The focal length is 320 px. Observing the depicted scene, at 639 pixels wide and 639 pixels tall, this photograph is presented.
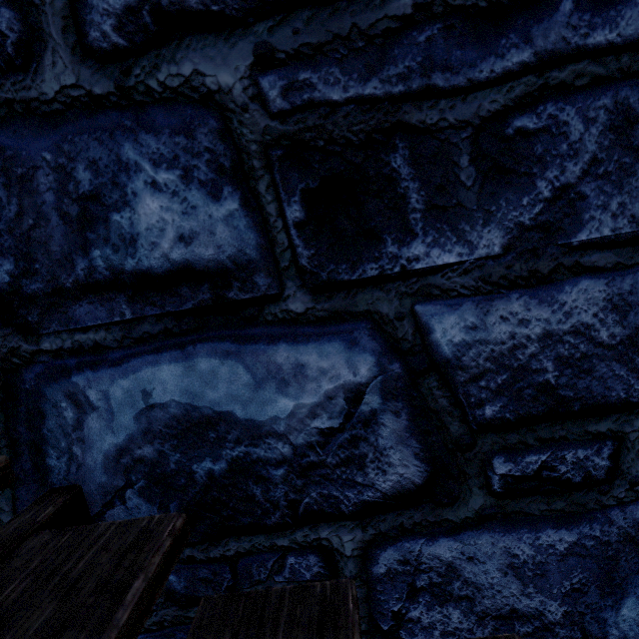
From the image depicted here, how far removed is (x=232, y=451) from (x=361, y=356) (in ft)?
1.44

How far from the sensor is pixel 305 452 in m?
0.87

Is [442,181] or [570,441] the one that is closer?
[442,181]

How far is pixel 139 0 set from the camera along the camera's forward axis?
2.33 ft

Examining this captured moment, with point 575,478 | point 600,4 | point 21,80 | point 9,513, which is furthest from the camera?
point 9,513

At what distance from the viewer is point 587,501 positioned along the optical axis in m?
0.87

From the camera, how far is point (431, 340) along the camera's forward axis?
0.81 metres

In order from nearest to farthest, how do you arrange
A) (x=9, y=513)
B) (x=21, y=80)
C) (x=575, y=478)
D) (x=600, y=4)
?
(x=600, y=4)
(x=21, y=80)
(x=575, y=478)
(x=9, y=513)

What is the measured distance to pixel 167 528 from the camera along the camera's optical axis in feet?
2.07

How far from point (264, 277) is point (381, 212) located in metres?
0.33

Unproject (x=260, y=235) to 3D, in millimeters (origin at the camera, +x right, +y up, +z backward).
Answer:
(-145, 206, -781)

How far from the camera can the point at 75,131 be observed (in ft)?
2.48

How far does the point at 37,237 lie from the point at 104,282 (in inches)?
7.6

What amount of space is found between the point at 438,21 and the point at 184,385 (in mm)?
1045

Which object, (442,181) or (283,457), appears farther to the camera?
(283,457)

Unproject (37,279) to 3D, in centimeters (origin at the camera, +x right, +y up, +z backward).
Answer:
(-72, 10, -81)

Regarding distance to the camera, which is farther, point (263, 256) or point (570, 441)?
point (570, 441)

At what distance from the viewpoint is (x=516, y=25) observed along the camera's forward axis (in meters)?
0.70

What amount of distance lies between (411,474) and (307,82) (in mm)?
1011

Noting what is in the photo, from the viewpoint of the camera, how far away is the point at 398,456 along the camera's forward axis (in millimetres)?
862

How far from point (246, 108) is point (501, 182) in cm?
62

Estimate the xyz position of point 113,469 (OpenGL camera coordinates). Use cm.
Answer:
(-58, -42, -89)

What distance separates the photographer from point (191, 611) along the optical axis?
0.96m
